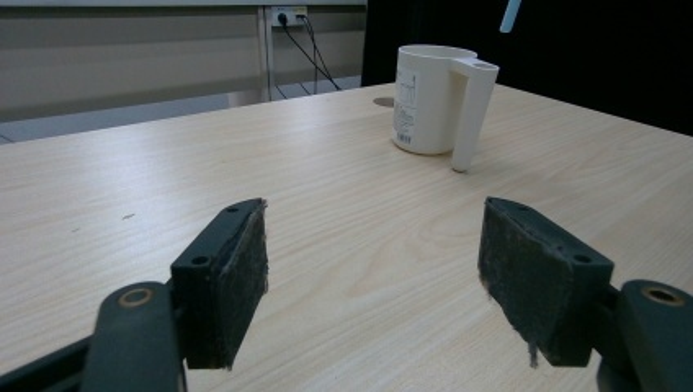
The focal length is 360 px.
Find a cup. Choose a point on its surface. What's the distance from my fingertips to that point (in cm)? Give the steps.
Where the fingertips would meet: pixel (376, 219), depth ~ 11.4 cm
Cup: pixel (447, 79), depth ~ 32.0 cm
Ahead = object depth - fingertip depth = 32.0 - 11.4 = 20.6 cm
Right of the fingertips ~ 8.1 cm
Down from the fingertips ~ -11.3 cm
Straight-line distance = sqrt(ahead**2 + right**2 + down**2) = sqrt(20.6**2 + 8.1**2 + (-11.3)**2) = 24.9 cm
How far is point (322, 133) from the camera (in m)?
0.410
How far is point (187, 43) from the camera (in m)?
1.403
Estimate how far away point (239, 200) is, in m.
0.283
